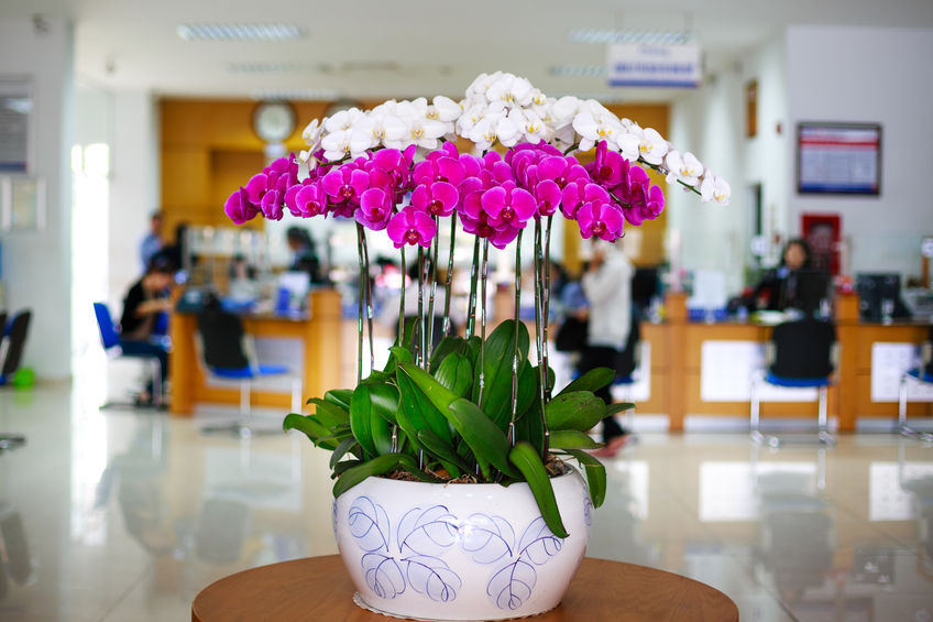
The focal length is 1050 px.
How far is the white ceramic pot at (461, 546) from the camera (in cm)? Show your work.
Endpoints: (337, 549), (588, 541)
Real size ≈ 34.4 cm
Size in pixels = sqrt((588 - 337)^2 + (549 - 541)^2) = 251 px
Depth = focal length * real size / size in pixels = 1050 * 34.4 / 251 = 143.9 cm
